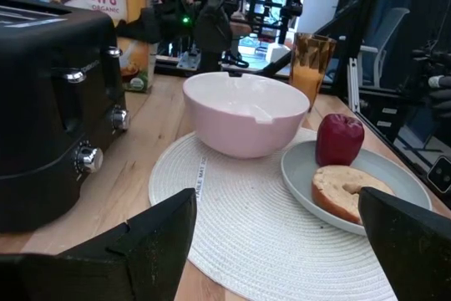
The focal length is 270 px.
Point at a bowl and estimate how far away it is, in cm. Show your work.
Pixel: (257, 128)
Opposite edges: (188, 111), (301, 121)
Apparent size = sqrt((301 - 188)**2 + (121 - 111)**2) = 113 px
Physical size ~ 15.0 cm
Distance from the camera = focal length * physical size / apparent size = 270 * 15.0 / 113 = 35.8 cm
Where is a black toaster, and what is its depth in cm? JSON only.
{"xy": [57, 118], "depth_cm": 23.9}
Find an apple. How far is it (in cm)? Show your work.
Pixel: (341, 130)
Opposite edges: (339, 114), (339, 164)
Apparent size = 164 - 114 = 50 px
Physical size ~ 7.1 cm
Distance from the camera = focal length * physical size / apparent size = 270 * 7.1 / 50 = 38.3 cm
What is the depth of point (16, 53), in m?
0.19
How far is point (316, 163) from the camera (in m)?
0.42
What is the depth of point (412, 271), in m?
0.08
